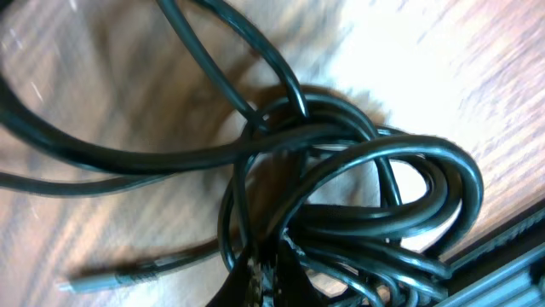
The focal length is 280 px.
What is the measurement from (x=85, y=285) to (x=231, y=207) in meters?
0.086

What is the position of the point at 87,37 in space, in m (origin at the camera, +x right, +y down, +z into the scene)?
(-0.057, -0.036, 0.084)

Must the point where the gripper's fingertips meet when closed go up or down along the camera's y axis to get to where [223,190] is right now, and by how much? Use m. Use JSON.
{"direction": "up", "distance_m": 0.018}

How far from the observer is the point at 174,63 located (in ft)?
0.298

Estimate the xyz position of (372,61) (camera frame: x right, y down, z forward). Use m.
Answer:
(0.035, -0.033, 0.099)

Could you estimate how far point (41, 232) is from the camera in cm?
11.6

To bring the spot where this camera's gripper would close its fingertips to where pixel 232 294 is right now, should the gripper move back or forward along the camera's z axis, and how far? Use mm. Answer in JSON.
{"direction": "back", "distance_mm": 37}

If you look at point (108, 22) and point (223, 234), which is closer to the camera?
point (108, 22)

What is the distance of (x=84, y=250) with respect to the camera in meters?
0.124

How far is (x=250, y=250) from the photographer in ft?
0.267

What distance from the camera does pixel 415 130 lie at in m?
0.115

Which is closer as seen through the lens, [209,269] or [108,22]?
[108,22]

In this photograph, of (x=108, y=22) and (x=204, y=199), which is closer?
(x=108, y=22)

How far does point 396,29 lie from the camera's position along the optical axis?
0.310ft

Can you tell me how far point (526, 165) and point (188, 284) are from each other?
177 mm

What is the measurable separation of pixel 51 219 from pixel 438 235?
18.1 cm

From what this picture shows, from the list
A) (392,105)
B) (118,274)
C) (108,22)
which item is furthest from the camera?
(118,274)

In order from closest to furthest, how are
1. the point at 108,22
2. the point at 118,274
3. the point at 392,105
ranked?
the point at 108,22 → the point at 392,105 → the point at 118,274

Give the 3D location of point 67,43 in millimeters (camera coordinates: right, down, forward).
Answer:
(-63, -34, 84)

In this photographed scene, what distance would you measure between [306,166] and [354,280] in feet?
0.174

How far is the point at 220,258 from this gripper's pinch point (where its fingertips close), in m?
0.052

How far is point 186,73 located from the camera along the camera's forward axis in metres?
0.093

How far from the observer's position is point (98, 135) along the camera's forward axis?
99 mm

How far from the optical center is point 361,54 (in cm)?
9.7

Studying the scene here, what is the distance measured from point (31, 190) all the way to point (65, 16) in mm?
65

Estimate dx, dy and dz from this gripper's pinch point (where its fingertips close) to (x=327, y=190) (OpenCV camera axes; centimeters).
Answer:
(2.4, -1.8, 2.4)

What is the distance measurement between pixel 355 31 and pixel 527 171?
116 millimetres
